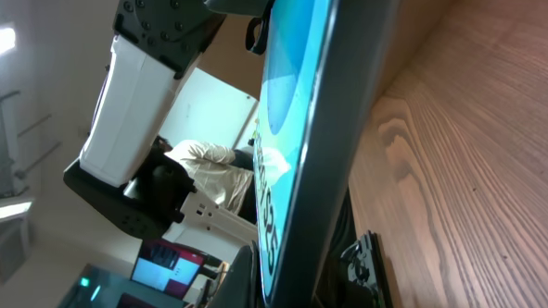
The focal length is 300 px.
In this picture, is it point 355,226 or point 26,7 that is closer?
point 355,226

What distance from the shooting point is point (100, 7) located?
7.675 ft

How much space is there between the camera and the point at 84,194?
0.319 m

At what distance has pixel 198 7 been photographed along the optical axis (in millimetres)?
201

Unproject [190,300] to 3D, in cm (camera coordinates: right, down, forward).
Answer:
(-51.3, 90.0, 184.2)

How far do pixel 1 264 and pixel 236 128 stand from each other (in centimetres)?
293.1

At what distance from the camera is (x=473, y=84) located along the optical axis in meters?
0.512

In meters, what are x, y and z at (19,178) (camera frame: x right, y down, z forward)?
(-2.483, 0.235, 2.864)

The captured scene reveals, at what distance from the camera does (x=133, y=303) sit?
1962mm

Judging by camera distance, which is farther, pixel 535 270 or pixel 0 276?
pixel 0 276

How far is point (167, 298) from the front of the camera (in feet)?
6.522

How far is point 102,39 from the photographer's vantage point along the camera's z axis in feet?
8.074

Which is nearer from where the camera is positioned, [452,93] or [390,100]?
[452,93]

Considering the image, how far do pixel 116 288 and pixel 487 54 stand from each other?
4.161 m

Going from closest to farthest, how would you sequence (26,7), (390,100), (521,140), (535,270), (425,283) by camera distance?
(535,270)
(521,140)
(425,283)
(390,100)
(26,7)

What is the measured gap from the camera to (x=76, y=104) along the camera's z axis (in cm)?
276.5

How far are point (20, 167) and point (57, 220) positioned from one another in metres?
0.790

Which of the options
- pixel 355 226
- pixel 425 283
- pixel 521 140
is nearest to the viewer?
pixel 521 140

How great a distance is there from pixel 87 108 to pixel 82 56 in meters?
0.495

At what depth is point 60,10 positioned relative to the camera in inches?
92.39

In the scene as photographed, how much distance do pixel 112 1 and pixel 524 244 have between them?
2.837 metres

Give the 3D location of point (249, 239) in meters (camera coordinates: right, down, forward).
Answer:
(-0.032, 0.114, 0.403)

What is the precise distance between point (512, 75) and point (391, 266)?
0.349 metres
